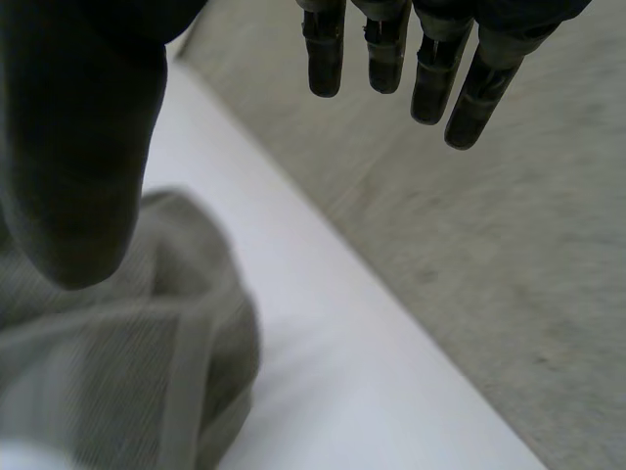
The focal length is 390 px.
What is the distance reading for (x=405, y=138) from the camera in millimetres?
659

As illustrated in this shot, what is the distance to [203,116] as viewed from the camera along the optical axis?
2.521 feet

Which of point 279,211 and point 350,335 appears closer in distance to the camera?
point 350,335

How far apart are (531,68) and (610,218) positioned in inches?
9.40

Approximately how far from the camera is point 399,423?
45.3cm

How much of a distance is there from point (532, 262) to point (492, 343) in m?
0.140

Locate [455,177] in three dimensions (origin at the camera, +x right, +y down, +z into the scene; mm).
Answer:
(234, -87, 618)

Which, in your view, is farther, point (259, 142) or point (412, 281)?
point (259, 142)

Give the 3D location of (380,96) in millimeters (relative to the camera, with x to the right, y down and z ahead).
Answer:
(125, -240, 682)

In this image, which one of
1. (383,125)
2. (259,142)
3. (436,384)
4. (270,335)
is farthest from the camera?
(259,142)

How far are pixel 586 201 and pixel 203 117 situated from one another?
0.664 metres

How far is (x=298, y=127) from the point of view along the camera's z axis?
30.50 inches

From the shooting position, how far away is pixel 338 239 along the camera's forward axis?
2.363ft

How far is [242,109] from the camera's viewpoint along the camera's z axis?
0.853 meters

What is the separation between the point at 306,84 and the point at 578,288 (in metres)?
0.578

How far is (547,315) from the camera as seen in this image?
22.00 inches

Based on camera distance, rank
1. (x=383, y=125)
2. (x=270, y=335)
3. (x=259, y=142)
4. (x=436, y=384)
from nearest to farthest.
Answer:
(x=270, y=335)
(x=436, y=384)
(x=383, y=125)
(x=259, y=142)

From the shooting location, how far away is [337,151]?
0.731 meters

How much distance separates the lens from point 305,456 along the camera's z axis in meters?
0.350

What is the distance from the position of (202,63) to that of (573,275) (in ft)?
2.847

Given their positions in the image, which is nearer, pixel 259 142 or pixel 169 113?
pixel 169 113

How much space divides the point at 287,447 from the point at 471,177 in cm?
47.1

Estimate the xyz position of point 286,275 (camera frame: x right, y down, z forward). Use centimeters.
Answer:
(-3.2, 6.0, 53.1)
